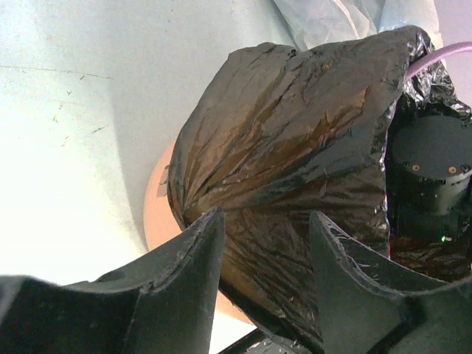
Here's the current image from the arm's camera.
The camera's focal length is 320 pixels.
| forward gripper travel left to the trash bag at pixel (280, 150) | 2.6 cm |
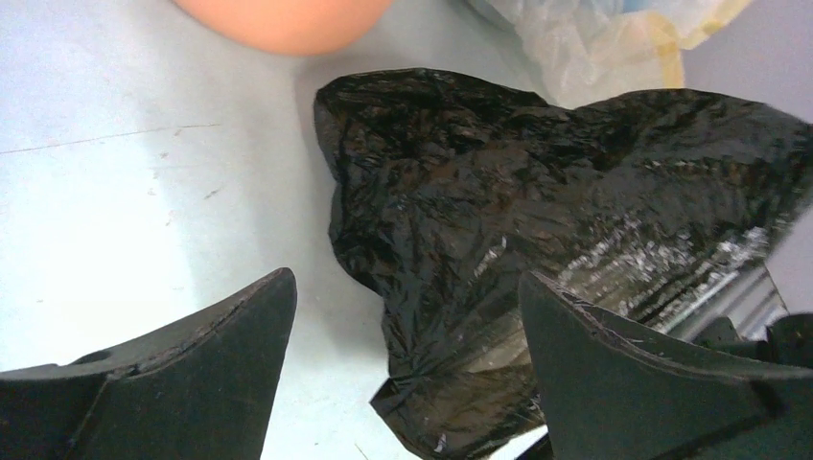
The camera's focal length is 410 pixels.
| forward gripper travel left to the black trash bag at pixel (634, 194) | 7.9 cm |
